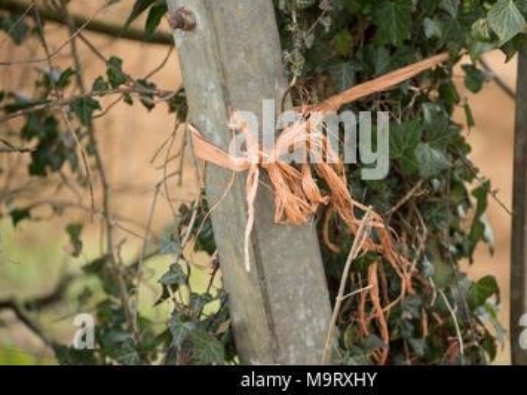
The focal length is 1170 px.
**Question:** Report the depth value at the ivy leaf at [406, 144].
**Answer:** around 46 inches

